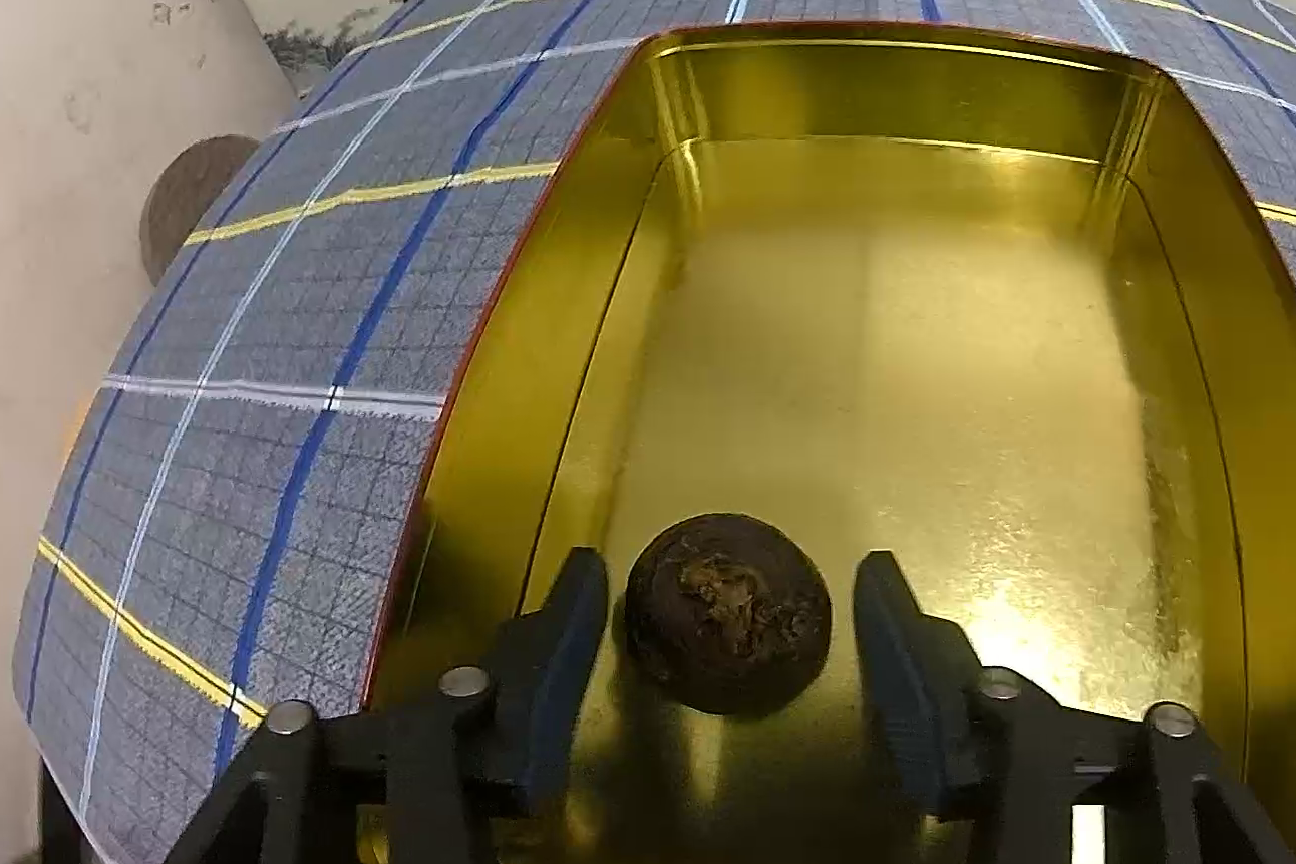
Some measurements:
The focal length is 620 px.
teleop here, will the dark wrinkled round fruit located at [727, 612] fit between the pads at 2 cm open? no
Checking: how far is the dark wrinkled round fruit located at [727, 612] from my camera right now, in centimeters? 10.2 cm
